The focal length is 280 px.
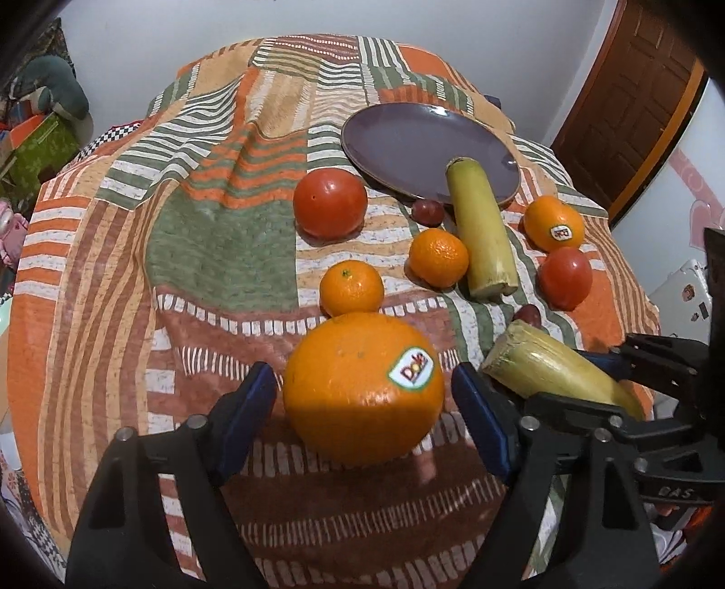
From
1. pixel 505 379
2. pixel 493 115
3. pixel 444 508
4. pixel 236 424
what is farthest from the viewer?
pixel 493 115

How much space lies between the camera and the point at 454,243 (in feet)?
0.525

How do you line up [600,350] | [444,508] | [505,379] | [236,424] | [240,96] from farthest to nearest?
[240,96] → [600,350] → [505,379] → [444,508] → [236,424]

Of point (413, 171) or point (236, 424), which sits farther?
point (413, 171)

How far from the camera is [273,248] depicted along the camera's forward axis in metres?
0.181

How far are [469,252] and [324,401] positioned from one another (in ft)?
0.418

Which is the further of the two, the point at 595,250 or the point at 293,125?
the point at 293,125

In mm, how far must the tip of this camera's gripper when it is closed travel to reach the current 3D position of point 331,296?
38

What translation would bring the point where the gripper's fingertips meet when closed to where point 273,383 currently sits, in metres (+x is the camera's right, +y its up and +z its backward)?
(-0.035, -0.001, 0.029)

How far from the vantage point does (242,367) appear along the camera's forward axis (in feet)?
0.393

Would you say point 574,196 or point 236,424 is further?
point 574,196

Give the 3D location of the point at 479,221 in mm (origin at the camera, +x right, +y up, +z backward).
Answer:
(76, 46, -169)

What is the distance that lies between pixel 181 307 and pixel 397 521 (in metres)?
0.146

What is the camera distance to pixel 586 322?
170 mm

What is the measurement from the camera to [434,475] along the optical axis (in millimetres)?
107

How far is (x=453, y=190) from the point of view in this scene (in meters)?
0.190

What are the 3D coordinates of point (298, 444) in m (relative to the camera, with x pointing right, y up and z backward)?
(-0.029, -0.067, -0.107)

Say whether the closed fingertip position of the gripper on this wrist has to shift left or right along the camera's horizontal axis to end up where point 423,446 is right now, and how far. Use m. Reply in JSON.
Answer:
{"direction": "right", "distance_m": 0.029}

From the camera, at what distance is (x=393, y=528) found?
0.088m

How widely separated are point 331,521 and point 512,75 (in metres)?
1.994

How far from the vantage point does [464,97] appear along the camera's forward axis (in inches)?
16.22

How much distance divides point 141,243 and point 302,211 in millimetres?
118

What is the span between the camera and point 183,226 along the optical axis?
0.153 meters

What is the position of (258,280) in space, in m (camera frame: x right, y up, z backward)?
(-0.066, 0.007, -0.165)

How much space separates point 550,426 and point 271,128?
14.21 inches

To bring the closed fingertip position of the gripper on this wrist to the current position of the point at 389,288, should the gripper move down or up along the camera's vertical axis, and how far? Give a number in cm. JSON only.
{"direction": "up", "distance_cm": 3.6}

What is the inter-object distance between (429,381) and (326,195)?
0.127m
